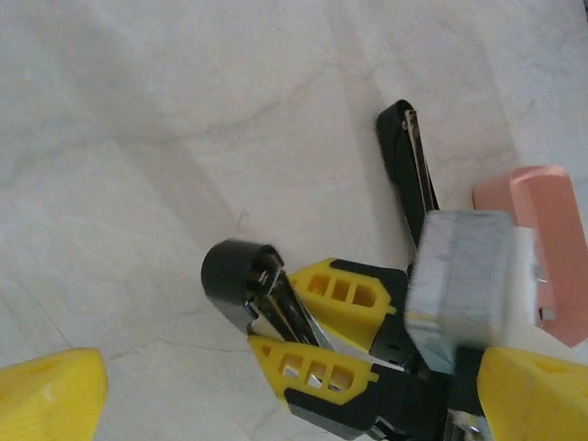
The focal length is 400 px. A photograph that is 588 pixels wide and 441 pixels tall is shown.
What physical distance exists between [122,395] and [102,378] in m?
0.137

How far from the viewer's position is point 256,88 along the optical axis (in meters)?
0.286

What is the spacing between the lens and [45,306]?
0.196m

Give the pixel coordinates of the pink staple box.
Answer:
(541, 248)

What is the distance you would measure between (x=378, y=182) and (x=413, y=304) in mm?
241

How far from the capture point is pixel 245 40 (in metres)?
0.288

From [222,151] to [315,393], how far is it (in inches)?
6.52

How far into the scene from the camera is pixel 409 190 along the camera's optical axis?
335 millimetres

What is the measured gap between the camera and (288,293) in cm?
17.0

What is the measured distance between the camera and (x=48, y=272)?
199 millimetres

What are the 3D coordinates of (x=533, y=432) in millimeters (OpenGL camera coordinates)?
(45, -40, -75)

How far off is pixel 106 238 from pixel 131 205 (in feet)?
0.075

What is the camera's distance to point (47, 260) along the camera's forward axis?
200 millimetres

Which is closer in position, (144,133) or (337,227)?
(144,133)

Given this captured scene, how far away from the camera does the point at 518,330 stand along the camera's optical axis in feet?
0.332

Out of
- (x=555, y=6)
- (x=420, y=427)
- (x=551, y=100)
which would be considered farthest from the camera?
(x=555, y=6)

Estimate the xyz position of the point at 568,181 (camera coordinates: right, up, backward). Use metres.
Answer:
(0.304, 0.043, -0.439)

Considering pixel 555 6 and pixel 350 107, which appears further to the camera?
pixel 555 6
